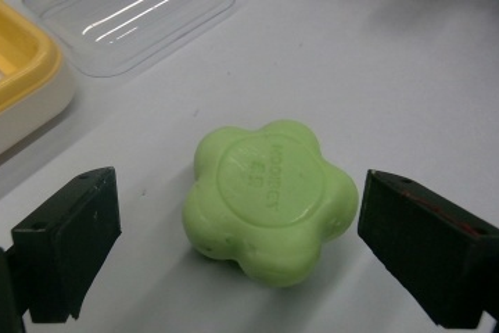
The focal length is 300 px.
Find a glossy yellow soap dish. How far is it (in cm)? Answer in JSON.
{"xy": [0, 52], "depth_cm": 17.8}
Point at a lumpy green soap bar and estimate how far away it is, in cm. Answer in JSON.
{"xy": [270, 204], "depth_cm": 10.0}
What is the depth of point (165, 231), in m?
0.134
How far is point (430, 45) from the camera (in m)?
0.194
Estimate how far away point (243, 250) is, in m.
0.098
